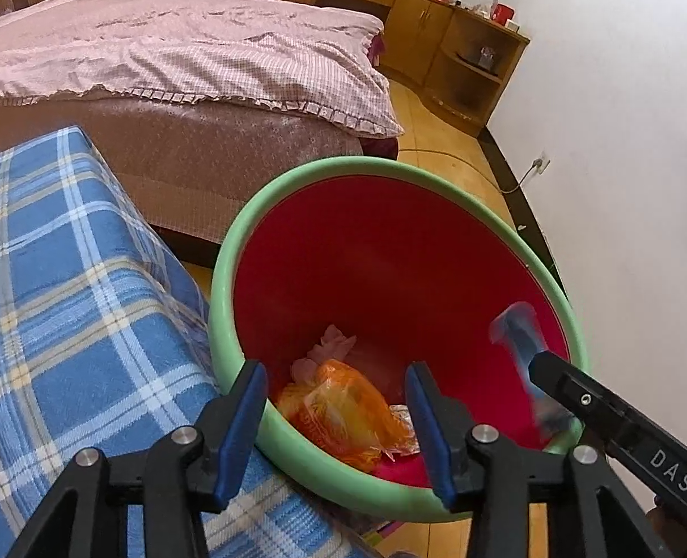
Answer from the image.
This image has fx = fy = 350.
From the viewpoint of this photo, point (293, 113) is 56.5 cm away.
Of point (467, 218) and point (504, 32), the one nearer the lens is point (467, 218).
The camera is separated from point (237, 459) by 7.7 cm.
From where the picture was taken, point (62, 421) is about 11.2 cm away.
The z-distance from the camera to point (284, 68) is 56.0 cm.
